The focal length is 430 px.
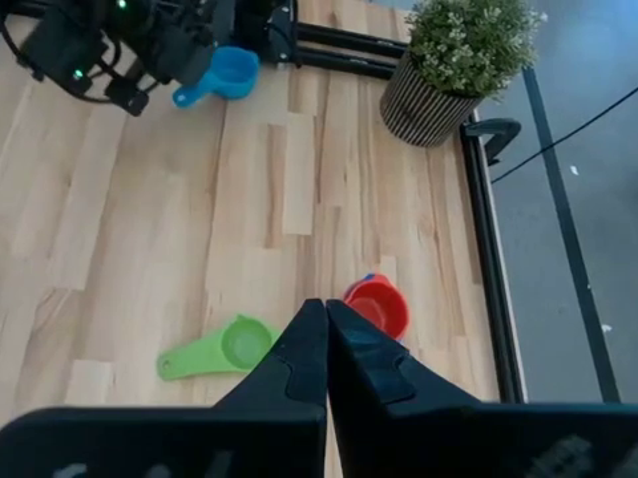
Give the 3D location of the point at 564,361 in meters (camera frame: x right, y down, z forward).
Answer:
(0.924, 0.466, 1.687)

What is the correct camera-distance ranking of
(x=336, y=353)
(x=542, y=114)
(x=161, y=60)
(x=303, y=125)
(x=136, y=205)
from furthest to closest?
1. (x=542, y=114)
2. (x=303, y=125)
3. (x=136, y=205)
4. (x=161, y=60)
5. (x=336, y=353)

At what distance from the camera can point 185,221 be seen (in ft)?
1.807

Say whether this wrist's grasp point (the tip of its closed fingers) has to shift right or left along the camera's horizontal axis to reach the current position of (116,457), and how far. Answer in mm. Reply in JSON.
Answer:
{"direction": "left", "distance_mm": 19}

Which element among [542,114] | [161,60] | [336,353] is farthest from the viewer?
[542,114]

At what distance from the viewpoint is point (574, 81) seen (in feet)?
7.939

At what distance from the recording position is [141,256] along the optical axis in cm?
51.7

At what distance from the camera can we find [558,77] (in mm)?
2401

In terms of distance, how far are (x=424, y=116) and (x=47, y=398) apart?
60.4 cm

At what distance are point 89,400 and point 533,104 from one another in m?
2.403

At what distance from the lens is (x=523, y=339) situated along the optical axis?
1.681 metres

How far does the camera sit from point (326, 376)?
67mm

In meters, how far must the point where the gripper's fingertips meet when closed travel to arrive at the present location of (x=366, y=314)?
0.427

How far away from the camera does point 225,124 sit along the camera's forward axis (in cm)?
62.8

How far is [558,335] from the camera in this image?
172.9cm

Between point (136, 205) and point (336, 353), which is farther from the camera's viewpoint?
point (136, 205)

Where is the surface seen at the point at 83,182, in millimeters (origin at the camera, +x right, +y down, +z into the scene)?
(-305, -73, 534)

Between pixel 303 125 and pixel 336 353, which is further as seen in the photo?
pixel 303 125

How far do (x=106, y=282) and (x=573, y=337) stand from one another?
1.789m

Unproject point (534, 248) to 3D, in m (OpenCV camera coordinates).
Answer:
(0.902, 0.043, 1.872)

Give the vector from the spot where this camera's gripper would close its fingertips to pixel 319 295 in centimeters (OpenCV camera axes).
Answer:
(-0.3, 5.4, 45.1)

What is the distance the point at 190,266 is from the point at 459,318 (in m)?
0.367

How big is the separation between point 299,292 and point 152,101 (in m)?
0.351

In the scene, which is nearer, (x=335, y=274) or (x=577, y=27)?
(x=335, y=274)

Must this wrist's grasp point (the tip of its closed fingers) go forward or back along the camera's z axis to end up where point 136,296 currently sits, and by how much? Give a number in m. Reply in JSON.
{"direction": "forward", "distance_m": 0.387}

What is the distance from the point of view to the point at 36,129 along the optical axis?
545 millimetres

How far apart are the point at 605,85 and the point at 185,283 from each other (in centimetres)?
277.1
